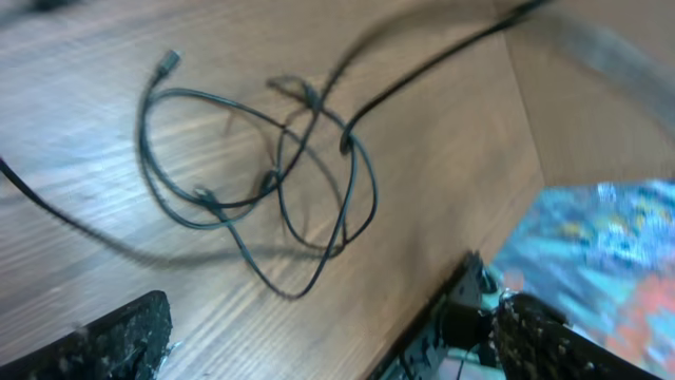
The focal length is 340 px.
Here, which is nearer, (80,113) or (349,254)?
(80,113)

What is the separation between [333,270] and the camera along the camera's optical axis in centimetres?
41.9

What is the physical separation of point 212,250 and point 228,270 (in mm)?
26

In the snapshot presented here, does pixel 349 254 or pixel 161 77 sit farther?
pixel 349 254

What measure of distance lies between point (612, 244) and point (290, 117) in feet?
2.906

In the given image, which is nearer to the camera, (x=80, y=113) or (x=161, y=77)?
(x=80, y=113)

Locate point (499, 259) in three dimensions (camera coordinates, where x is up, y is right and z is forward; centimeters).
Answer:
(-21.6, 50.7, 107.8)

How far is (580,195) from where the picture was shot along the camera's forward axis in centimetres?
84.1

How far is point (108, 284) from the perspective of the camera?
273 millimetres

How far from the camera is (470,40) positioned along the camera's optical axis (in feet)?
2.236

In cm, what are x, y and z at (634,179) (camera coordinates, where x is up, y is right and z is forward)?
(2.3, 64.3, 73.7)

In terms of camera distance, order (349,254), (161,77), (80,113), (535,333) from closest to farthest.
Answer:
1. (535,333)
2. (80,113)
3. (161,77)
4. (349,254)

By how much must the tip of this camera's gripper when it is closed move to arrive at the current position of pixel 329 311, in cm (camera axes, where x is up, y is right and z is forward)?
(-11.1, -1.0, 31.4)

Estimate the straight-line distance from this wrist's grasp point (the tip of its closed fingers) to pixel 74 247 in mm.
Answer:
262

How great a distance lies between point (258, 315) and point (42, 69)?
0.279 m

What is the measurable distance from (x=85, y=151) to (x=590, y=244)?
1061 millimetres

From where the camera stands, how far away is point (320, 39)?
1.425ft

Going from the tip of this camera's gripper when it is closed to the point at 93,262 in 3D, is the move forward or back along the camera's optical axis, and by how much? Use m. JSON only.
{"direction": "forward", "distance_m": 0.173}

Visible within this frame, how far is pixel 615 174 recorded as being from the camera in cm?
75.6

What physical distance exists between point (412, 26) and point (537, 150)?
0.497m

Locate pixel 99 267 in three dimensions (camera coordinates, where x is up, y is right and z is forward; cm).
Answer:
(-6.1, -19.0, 27.0)

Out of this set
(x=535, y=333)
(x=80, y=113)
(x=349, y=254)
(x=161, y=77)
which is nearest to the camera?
(x=535, y=333)

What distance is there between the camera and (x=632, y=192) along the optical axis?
0.764m

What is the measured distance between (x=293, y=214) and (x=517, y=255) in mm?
889

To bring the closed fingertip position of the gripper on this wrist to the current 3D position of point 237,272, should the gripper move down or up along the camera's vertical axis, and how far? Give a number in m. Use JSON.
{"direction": "down", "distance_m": 0.048}

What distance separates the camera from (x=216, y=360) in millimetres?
322

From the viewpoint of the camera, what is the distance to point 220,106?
1.132ft
